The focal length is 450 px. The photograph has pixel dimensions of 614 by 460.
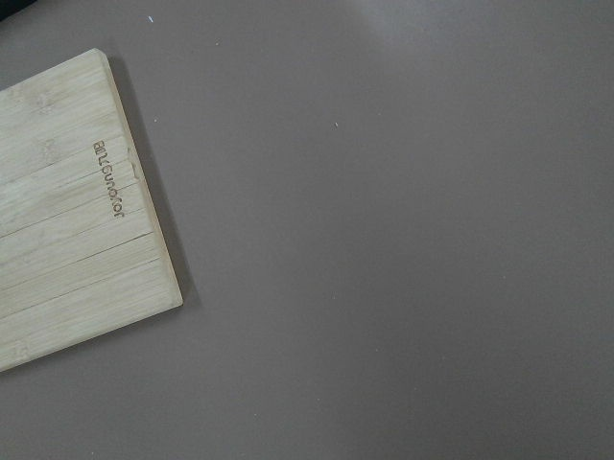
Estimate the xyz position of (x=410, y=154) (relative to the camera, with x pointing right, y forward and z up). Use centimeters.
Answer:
(8.3, 36.2, 6.3)

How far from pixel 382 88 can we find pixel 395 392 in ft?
0.806

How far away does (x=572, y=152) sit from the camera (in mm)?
345

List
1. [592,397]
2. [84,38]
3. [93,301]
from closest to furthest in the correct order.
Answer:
[592,397], [93,301], [84,38]

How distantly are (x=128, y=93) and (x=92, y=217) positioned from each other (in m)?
0.117

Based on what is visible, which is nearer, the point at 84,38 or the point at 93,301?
the point at 93,301

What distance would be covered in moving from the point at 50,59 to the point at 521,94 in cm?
42.0

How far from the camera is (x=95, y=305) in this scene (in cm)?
37.3

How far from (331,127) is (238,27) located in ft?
0.410

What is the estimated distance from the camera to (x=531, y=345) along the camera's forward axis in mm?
338

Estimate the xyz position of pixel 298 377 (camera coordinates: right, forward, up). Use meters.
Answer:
(-0.007, 0.360, -0.117)

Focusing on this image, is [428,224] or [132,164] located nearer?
[428,224]

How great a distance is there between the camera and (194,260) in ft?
1.250

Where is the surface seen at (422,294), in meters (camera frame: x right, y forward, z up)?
(0.091, 0.352, -0.049)

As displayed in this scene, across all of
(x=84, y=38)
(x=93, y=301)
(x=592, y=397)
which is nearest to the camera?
(x=592, y=397)

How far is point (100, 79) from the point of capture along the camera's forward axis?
39.1cm

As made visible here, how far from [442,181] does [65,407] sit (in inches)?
14.69

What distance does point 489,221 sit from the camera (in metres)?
0.350

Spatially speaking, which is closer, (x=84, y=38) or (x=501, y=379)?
(x=501, y=379)

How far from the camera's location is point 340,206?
1.205ft

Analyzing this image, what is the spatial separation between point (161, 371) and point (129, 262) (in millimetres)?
96

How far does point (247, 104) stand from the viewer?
38.6 cm

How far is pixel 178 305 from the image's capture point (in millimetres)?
369
